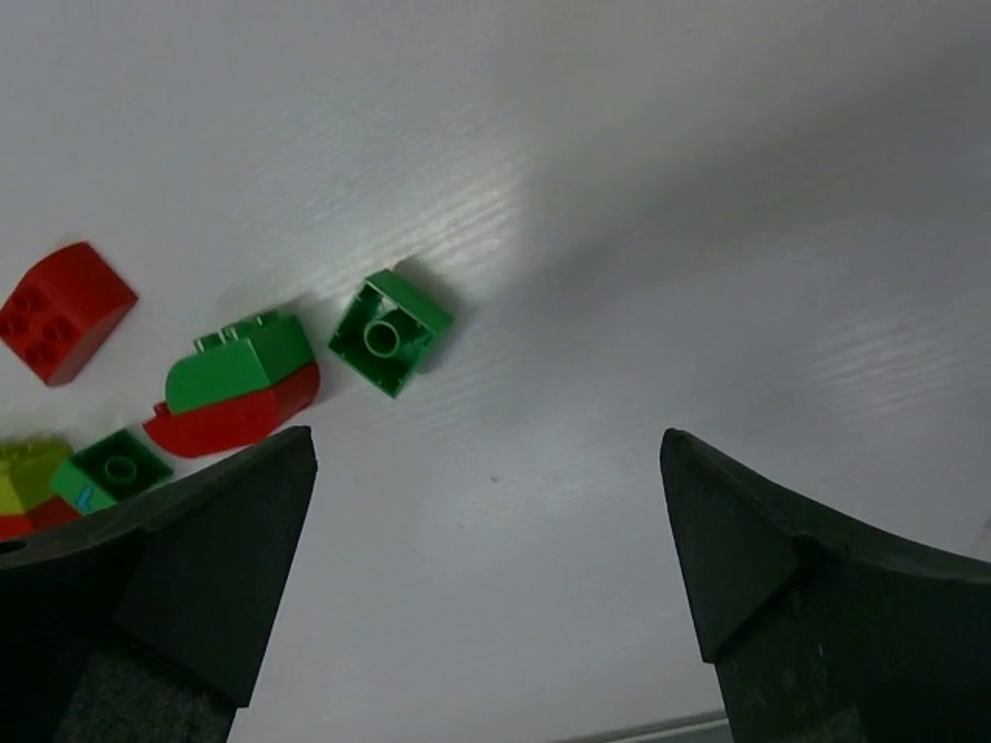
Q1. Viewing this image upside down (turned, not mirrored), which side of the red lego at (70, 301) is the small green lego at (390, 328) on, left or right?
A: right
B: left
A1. B

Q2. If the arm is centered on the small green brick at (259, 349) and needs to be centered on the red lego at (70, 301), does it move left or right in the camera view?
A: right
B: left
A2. B

